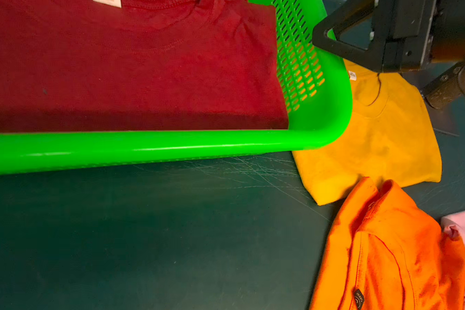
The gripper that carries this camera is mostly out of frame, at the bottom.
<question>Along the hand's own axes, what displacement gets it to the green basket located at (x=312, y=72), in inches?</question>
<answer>2.3 inches right / 2.7 inches up / 7.8 inches forward</answer>
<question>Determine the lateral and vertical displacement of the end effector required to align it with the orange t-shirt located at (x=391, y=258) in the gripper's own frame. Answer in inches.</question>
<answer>6.8 inches right / 5.3 inches down</answer>
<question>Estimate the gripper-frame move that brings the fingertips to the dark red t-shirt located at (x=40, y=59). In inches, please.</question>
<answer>7.1 inches left / 3.2 inches up / 6.0 inches forward</answer>
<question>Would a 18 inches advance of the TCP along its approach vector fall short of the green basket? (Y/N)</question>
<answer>N</answer>
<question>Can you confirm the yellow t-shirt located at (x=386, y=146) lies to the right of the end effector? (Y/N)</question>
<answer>Y</answer>
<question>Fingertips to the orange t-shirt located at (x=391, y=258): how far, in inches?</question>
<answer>Approx. 10.6 inches</answer>
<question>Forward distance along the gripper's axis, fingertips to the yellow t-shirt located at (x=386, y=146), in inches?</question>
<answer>Approx. 10.6 inches</answer>
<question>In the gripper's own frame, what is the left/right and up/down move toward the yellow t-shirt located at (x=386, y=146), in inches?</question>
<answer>7.8 inches right / 1.3 inches down</answer>
